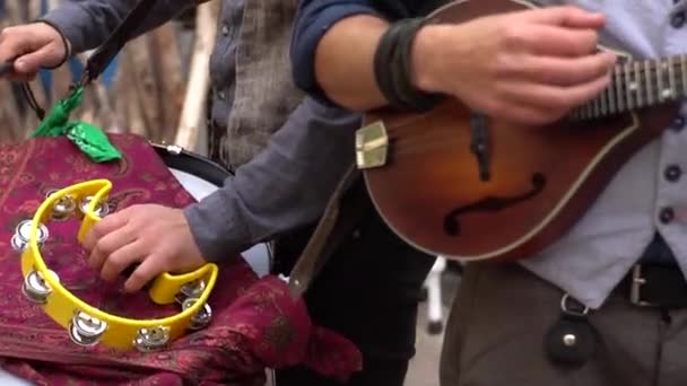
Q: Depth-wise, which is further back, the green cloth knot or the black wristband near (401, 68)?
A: green cloth knot
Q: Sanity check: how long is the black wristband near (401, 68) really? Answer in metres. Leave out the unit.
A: 0.08
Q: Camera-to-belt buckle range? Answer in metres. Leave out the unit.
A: 1.69
